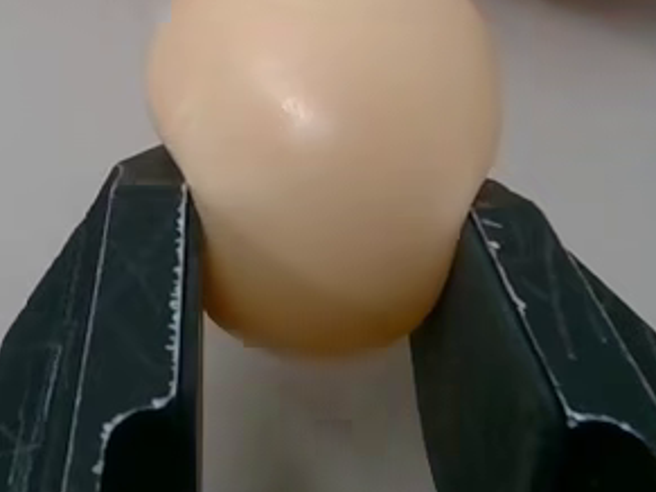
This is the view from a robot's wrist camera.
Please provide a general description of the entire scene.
Two dark gripper fingers with worn, pale edges are positioned on either side of a smooth, peach-coloured object that resembles an egg. The object has a small bright highlight on its surface, and its top extends beyond the frame. The background is a plain, light grey surface.
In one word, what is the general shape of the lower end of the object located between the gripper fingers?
Rounded
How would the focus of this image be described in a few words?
Somewhat soft and slightly blurry.
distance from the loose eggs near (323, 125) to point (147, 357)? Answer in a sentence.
Measured point to point, the loose eggs near (323, 125) and point (147, 357) are 2.7 cm apart.
